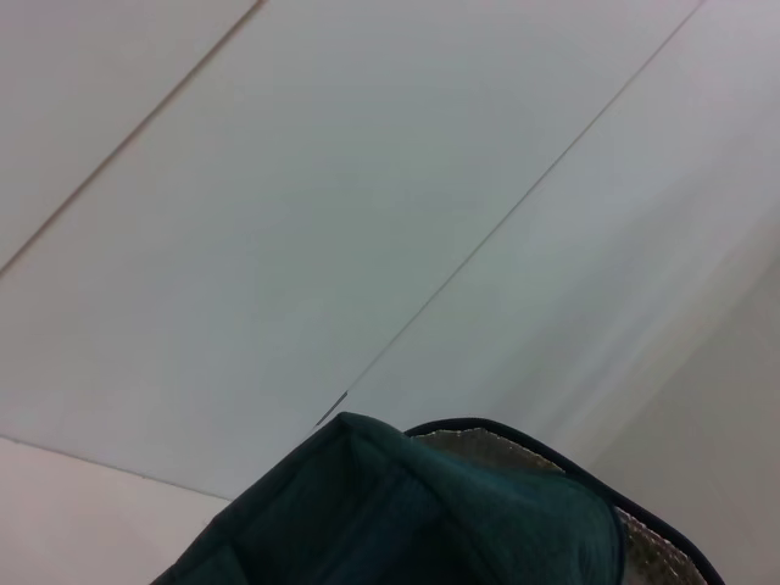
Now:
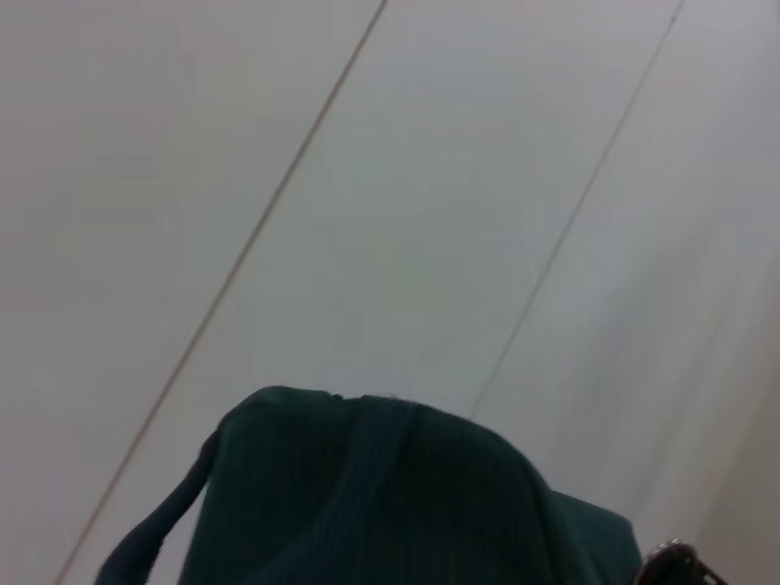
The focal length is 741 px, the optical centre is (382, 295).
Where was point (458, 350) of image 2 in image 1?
[421, 242]
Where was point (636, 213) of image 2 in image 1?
[641, 152]
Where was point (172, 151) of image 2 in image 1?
out of view
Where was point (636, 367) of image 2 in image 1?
[580, 313]
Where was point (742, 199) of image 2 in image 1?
[737, 173]
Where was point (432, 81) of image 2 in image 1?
out of view
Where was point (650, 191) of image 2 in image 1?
[662, 133]
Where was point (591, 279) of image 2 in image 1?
[574, 209]
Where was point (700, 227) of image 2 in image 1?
[690, 188]
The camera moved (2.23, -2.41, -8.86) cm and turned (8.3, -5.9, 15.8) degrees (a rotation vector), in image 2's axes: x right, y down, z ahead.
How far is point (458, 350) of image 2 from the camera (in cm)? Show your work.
In image 1: (421, 242)
Lens distortion: small
Corrected for the turn = (421, 242) rotated by (-8.3, 5.9, -15.8) degrees = (496, 329)
Parallax in x = 496 − 458 = 38 px
Pixels from centre = 496 − 382 = 114 px
Depth = (focal length × move right − pixels from centre × move ahead) ÷ parallax = (741 × 2.23 − 114 × (-8.86)) ÷ 38 = (1652.43 − (-1010.04)) ÷ 38 = 2662.47 ÷ 38 = 70.1 cm
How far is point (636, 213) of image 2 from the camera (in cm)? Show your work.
In image 1: (641, 152)
Lens distortion: small
Corrected for the turn = (641, 152) rotated by (-8.3, 5.9, -15.8) degrees = (686, 180)
Parallax in x = 686 − 636 = 50 px
Pixels from centre = 686 − 382 = 304 px
Depth = (focal length × move right − pixels from centre × move ahead) ÷ parallax = (741 × 2.23 − 304 × (-8.86)) ÷ 50 = (1652.43 − (-2693.44)) ÷ 50 = 4345.87 ÷ 50 = 86.9 cm
